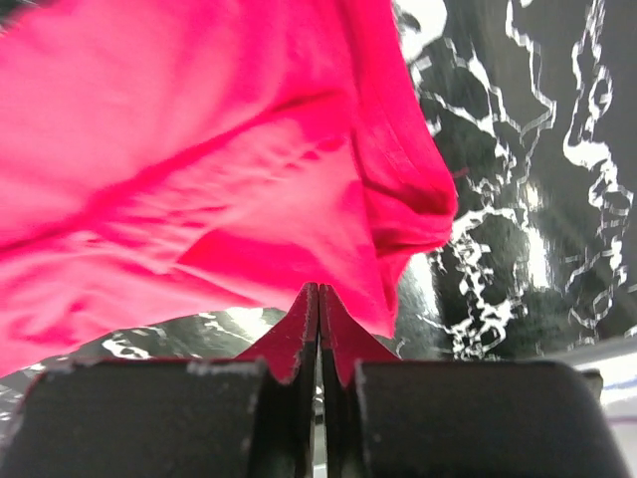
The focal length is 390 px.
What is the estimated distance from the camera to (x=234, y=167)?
209 millimetres

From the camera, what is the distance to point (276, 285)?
24.7 centimetres

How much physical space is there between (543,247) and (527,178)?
0.069 m

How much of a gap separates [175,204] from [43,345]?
7.84 inches

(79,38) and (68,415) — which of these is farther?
(79,38)

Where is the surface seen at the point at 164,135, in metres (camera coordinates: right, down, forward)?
(-0.084, -0.057, 0.206)

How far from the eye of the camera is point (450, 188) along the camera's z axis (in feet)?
0.757

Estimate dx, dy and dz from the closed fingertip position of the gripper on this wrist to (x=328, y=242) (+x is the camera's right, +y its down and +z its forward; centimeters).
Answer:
(0.6, -2.0, 9.5)

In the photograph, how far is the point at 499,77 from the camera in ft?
0.663

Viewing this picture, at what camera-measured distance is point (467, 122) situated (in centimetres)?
21.9

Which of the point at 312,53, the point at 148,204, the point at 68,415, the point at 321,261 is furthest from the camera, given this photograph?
the point at 321,261

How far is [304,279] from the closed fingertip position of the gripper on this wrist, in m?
0.100

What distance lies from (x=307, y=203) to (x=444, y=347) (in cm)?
22.3

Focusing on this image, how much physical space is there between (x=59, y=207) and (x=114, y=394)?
24.6 centimetres

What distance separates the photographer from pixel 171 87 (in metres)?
0.189

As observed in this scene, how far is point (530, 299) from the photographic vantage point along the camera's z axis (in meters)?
0.327

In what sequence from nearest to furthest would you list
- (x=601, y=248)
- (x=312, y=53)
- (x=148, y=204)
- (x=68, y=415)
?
(x=68, y=415)
(x=312, y=53)
(x=148, y=204)
(x=601, y=248)

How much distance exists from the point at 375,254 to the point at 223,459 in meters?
0.216

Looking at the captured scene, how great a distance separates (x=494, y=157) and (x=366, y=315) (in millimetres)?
124

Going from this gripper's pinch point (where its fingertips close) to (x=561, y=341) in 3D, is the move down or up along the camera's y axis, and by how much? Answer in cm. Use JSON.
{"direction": "down", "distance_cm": 7.5}

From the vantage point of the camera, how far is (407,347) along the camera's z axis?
367 mm

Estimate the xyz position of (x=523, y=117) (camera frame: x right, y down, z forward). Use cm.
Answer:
(11.3, -7.1, 21.7)

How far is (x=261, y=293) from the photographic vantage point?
0.812ft

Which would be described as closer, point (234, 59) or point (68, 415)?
point (68, 415)

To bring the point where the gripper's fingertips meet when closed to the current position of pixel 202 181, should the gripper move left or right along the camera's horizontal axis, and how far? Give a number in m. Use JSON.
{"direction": "left", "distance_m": 0.064}

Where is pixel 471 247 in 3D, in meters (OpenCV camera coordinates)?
(0.108, 0.003, 0.283)

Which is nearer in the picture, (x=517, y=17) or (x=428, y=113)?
(x=517, y=17)
